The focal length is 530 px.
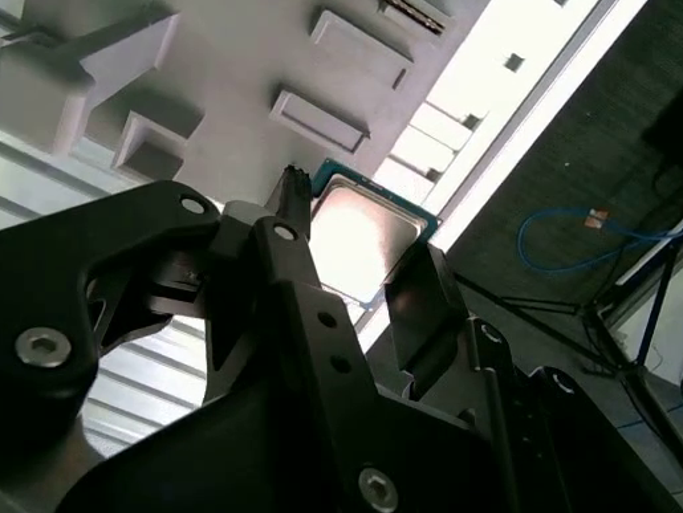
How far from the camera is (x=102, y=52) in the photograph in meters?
0.198

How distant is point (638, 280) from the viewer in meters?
1.250

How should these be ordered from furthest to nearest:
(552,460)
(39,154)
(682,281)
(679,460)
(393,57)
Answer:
(682,281) > (679,460) > (39,154) > (393,57) > (552,460)

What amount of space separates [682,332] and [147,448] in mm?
1564

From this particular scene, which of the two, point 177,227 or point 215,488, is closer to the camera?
point 215,488

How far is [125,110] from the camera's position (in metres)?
0.310

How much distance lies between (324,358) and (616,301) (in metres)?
1.425

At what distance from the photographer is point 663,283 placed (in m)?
1.159

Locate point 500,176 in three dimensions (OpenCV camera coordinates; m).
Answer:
(0.102, -0.051, 0.341)

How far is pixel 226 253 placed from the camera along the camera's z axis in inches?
4.25

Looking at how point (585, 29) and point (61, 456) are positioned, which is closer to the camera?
point (61, 456)

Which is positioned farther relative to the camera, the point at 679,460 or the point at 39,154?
the point at 679,460

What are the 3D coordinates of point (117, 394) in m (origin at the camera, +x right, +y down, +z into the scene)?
(-0.194, 0.120, 0.444)

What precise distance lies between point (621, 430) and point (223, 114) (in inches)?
73.18

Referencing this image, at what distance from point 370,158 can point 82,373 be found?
0.911 feet

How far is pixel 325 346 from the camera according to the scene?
0.083 meters

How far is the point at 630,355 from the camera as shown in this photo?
53.07 inches

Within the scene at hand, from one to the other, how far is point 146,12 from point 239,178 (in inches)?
4.17

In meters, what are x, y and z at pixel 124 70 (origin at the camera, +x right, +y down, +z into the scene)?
(-0.100, -0.086, 0.238)

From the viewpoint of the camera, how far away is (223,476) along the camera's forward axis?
2.51 inches

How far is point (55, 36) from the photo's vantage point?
11.29 inches

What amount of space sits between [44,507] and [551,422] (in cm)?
9.2

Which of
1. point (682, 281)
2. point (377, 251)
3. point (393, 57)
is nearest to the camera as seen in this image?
point (377, 251)
